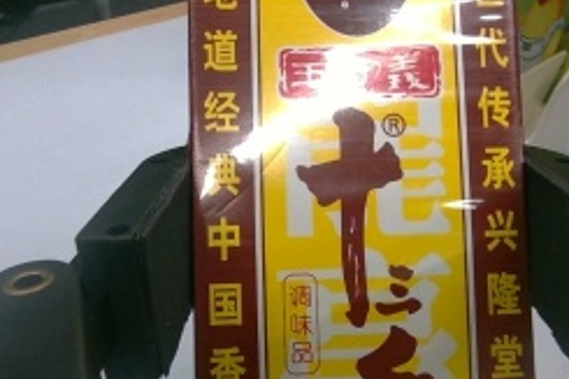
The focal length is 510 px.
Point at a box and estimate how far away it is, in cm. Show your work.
Position in the image: (361, 312)
Edges: (195, 208), (522, 198)
Apparent size = sqrt((522 - 195)^2 + (208 - 198)^2) = 327 px
Actual size ≈ 5.3 cm
Depth = focal length * actual size / apparent size = 510 * 5.3 / 327 = 8.3 cm
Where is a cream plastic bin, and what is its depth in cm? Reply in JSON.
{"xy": [549, 129], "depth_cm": 27.3}
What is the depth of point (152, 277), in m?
0.064
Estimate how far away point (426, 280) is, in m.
0.081
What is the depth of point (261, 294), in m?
0.079
